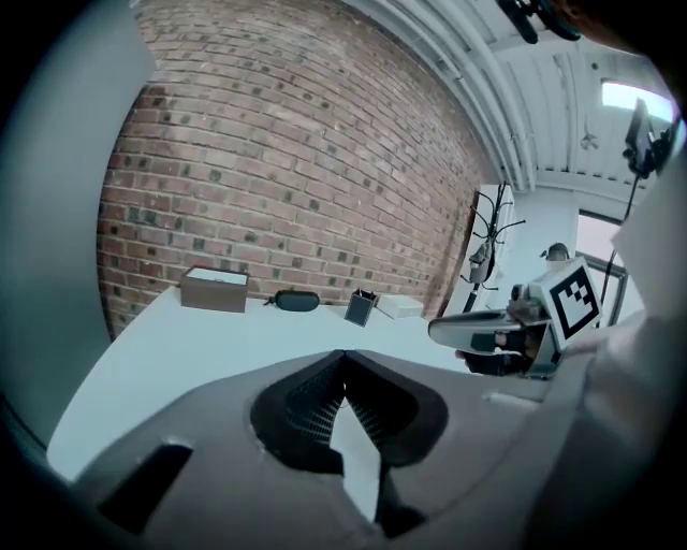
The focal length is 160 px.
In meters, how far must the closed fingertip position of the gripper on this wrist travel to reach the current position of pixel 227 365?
0.321

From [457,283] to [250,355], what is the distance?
1.526 metres

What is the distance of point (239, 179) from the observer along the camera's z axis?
441 millimetres

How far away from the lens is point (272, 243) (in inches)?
21.92

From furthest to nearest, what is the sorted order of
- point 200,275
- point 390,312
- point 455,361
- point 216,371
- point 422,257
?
point 422,257 > point 390,312 > point 455,361 > point 200,275 > point 216,371

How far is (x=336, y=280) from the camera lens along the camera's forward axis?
0.736m

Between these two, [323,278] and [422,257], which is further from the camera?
[422,257]

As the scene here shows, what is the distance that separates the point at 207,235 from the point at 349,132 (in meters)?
0.675

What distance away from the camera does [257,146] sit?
1.408ft

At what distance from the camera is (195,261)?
439 mm

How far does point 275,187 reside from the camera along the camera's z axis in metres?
0.505

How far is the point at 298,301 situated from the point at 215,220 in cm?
40.2

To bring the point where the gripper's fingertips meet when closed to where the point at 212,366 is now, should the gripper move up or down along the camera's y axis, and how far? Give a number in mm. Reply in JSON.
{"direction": "down", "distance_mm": 136}

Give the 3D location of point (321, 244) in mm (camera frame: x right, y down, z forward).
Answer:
(-93, -111, 651)

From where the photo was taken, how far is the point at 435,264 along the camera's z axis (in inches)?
43.95

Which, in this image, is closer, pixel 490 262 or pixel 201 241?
pixel 201 241

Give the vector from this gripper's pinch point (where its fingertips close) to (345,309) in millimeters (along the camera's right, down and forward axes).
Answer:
(-4, 124, 625)

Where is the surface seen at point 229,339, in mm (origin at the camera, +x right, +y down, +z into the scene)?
(-280, 167, 329)

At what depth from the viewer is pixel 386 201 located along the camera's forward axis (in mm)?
748

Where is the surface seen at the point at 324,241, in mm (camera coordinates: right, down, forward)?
(-80, -125, 655)

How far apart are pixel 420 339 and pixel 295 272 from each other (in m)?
0.591

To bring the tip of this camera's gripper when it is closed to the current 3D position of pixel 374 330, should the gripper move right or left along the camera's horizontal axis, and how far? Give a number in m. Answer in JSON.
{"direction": "right", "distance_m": 0.110}

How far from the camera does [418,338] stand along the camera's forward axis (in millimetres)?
630

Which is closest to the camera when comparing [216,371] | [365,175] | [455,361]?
[216,371]

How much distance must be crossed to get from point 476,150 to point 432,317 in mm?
1673

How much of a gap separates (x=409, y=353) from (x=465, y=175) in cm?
145.8
